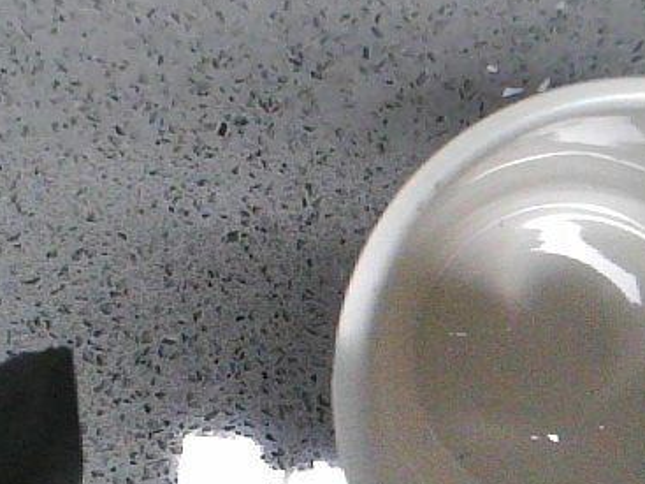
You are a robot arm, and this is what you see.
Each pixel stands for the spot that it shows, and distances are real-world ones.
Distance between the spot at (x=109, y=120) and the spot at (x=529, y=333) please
120 millimetres

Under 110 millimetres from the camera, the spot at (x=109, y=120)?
no

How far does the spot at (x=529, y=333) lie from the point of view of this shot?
209 millimetres

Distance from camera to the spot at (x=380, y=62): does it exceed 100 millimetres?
yes

